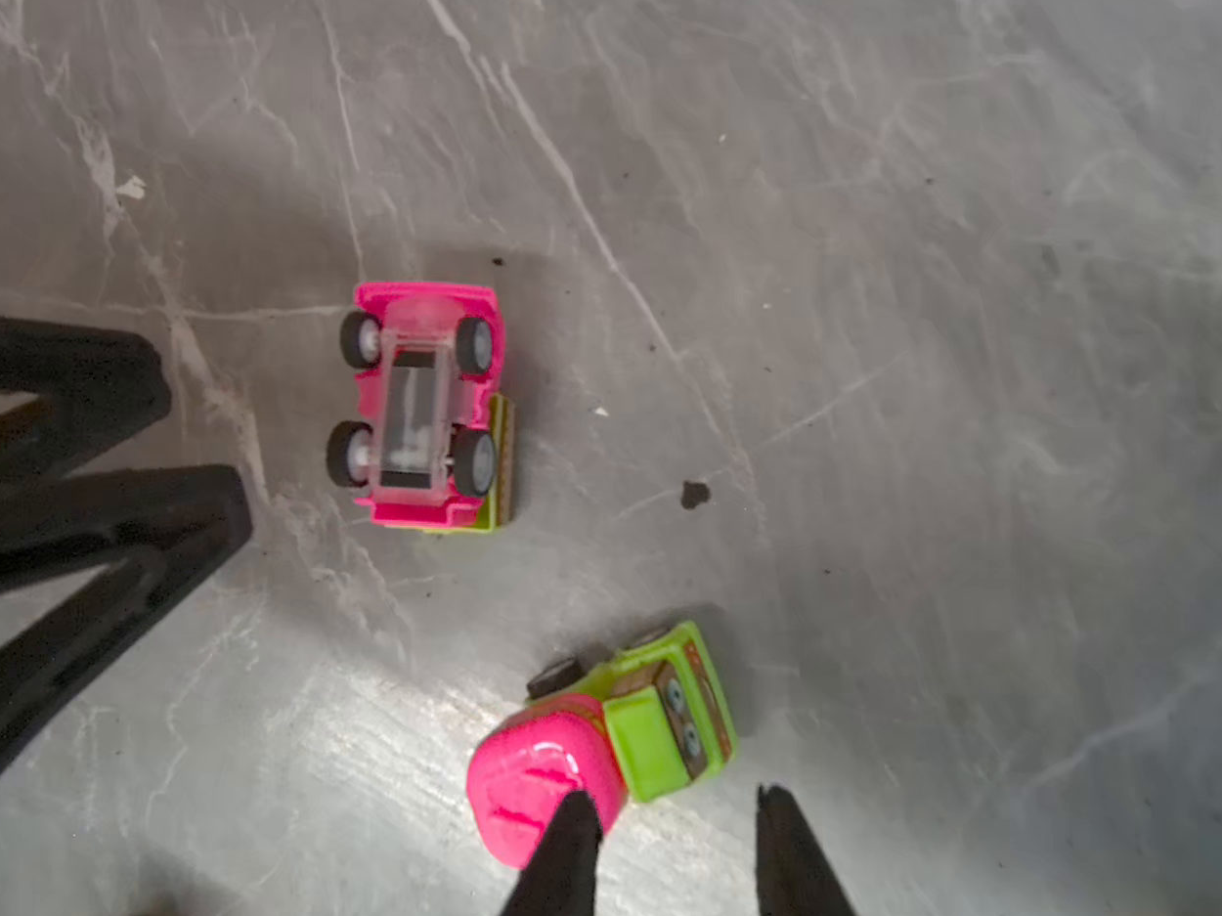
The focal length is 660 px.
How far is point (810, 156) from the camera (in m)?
0.16
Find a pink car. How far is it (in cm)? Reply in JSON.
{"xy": [419, 337], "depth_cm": 13.5}
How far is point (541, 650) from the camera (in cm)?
15.9
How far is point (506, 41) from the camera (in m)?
0.17
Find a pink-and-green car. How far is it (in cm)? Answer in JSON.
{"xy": [622, 728], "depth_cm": 12.8}
